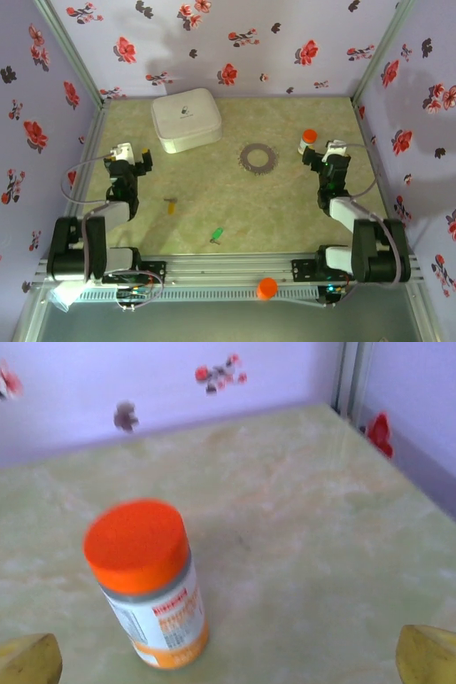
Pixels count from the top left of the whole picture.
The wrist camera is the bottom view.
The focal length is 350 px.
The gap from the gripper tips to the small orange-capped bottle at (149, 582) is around 8.1 cm.
